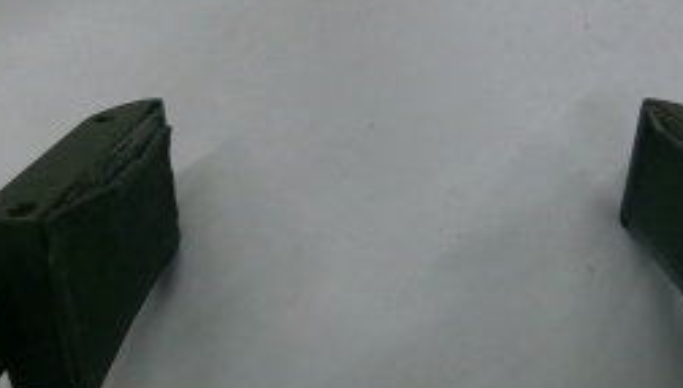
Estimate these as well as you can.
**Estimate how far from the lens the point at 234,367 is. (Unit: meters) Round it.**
0.10 m or so.

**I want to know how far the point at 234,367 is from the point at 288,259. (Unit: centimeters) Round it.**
It comes to 2 cm.

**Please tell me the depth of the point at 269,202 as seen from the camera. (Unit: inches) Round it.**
The point at 269,202 sits about 4 in away.

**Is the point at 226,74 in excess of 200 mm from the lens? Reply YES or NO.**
NO

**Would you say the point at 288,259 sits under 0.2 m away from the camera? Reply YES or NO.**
YES

